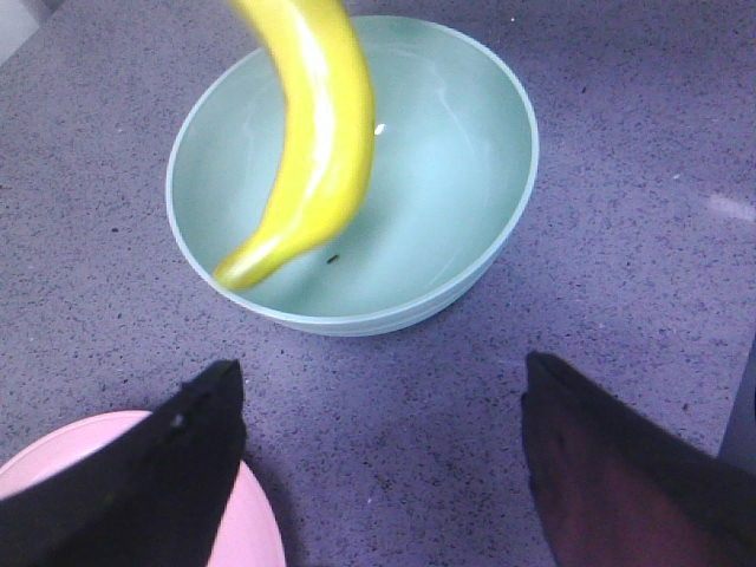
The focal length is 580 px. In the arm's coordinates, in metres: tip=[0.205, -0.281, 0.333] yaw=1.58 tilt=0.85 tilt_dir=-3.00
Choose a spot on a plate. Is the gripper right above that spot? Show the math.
Plate: pixel (248, 540)
Going straight down, the gripper lands at: (419, 513)
Offset right in the picture ≈ -0.085 m
Offset up in the picture ≈ -0.014 m
Picture right, in the arm's axes = (cos(yaw), sin(yaw)) = (cos(1.58), sin(1.58)) = (-0.009, 1.000)
Picture up, in the arm's axes = (-sin(yaw), cos(yaw)) = (-1.000, -0.009)
Move = offset right * picture right + offset up * picture up = -0.085 * (-0.009, 1.000) + (-0.014) * (-1.000, -0.009) = (0.015, -0.085) m
New position = tip + move = (0.205, -0.281) + (0.015, -0.085) = (0.220, -0.366) m
Length of the move = sqrt(0.015^2 + (-0.085)^2) = 0.086 m
Lined up (within 0.02 m)? 0.086 >= 0.02, so no
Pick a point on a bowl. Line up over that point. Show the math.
Bowl: pixel (453, 177)
Going straight down, the gripper lands at: (419, 513)
Offset right in the picture ≈ 0.025 m
Offset up in the picture ≈ 0.192 m
Picture right, in the arm's axes = (cos(yaw), sin(yaw)) = (cos(1.58), sin(1.58)) = (-0.009, 1.000)
Picture up, in the arm's axes = (-sin(yaw), cos(yaw)) = (-1.000, -0.009)
Move = offset right * picture right + offset up * picture up = 0.025 * (-0.009, 1.000) + 0.192 * (-1.000, -0.009) = (-0.192, 0.023) m
New position = tip + move = (0.205, -0.281) + (-0.192, 0.023) = (0.013, -0.258) m
Length of the move = sqrt((-0.192)^2 + 0.023^2) = 0.193 m
Lined up before moving (within 0.02 m)? 0.193 >= 0.02, so no
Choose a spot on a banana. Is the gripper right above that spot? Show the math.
Banana: pixel (308, 36)
Going straight down, the gripper lands at: (419, 513)
Offset right in the picture ≈ -0.028 m
Offset up in the picture ≈ 0.134 m
Picture right, in the arm's axes = (cos(yaw), sin(yaw)) = (cos(1.58), sin(1.58)) = (-0.009, 1.000)
Picture up, in the arm's axes = (-sin(yaw), cos(yaw)) = (-1.000, -0.009)
Move = offset right * picture right + offset up * picture up = -0.028 * (-0.009, 1.000) + 0.134 * (-1.000, -0.009) = (-0.134, -0.029) m
New position = tip + move = (0.205, -0.281) + (-0.134, -0.029) = (0.071, -0.310) m
Length of the move = sqrt((-0.134)^2 + (-0.029)^2) = 0.137 m
Lined up (within 0.02 m)? 0.137 >= 0.02, so no
